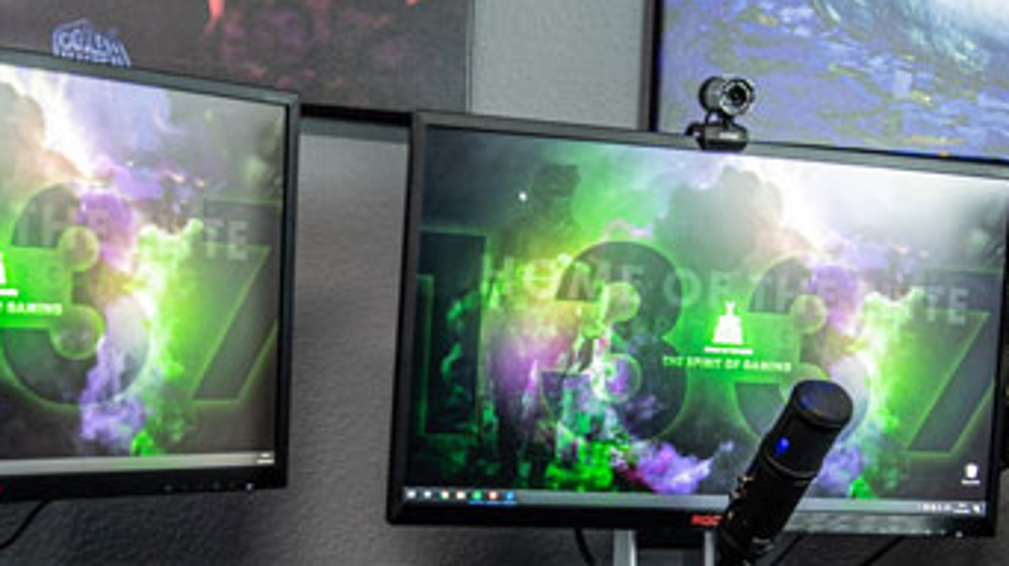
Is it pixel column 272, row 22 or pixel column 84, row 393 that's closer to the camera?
pixel column 84, row 393
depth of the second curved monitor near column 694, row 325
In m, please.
about 1.54 metres
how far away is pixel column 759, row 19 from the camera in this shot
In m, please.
about 1.82 metres
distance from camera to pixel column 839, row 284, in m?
about 1.57 metres
